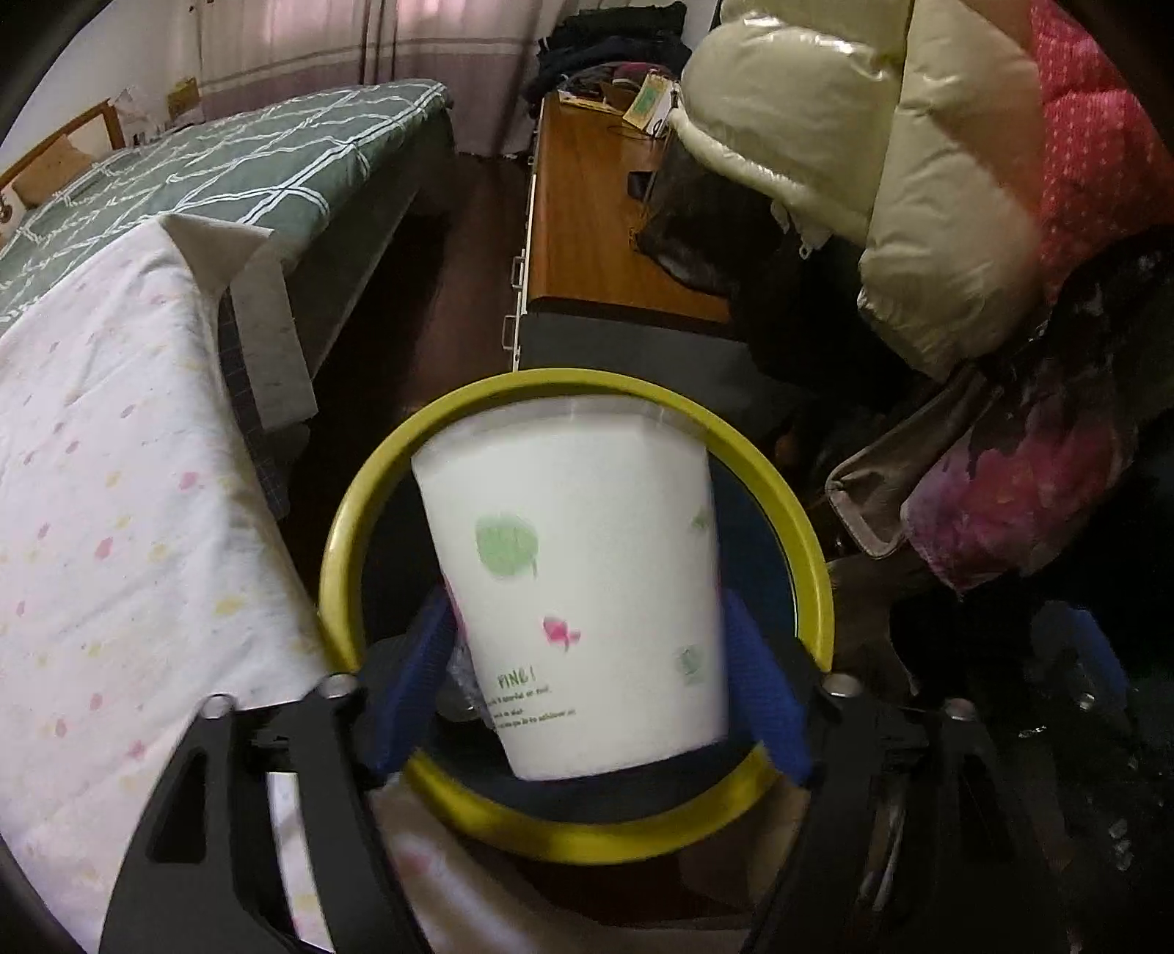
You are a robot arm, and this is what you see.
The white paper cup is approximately 0.062 meters in width.
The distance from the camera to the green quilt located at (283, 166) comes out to 0.644 meters.
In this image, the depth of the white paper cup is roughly 0.092 meters.
